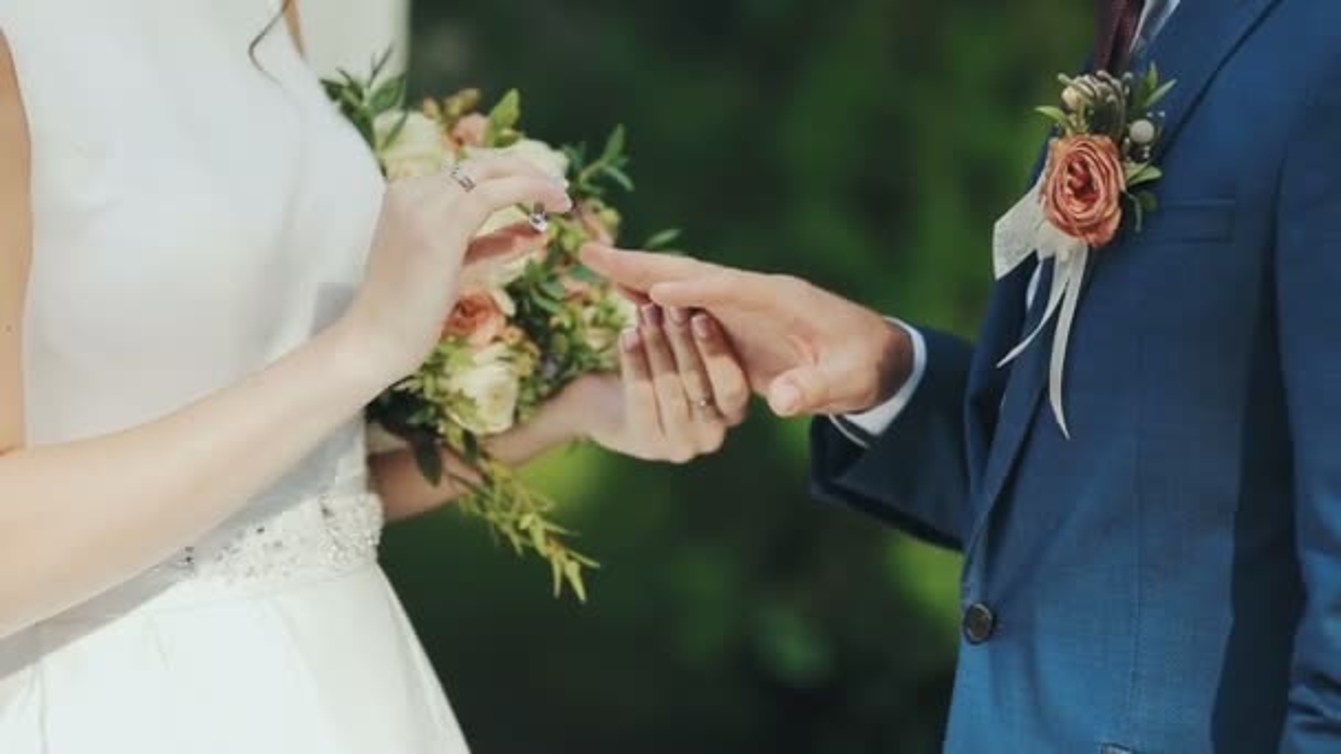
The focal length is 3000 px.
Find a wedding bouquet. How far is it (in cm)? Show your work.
Location: (501, 309)
Edges: (470, 89), (554, 591)
Size in the image = √((554 − 470)² + (591 − 89)²) = 509 px
Real size ≈ 30.4 cm
Distance = focal length × real size / size in the image = 3000 × 30.4 / 509 = 179.2 cm
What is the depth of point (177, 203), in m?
1.57
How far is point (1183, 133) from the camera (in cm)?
145.5
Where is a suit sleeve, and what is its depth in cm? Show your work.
Location: (907, 455)
Edges: (872, 514), (969, 347)
Size in the image = √((969 − 872)² + (514 − 347)²) = 193 px
Real size ≈ 11.2 cm
Distance = focal length × real size / size in the image = 3000 × 11.2 / 193 = 174.1 cm
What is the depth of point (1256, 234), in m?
1.41
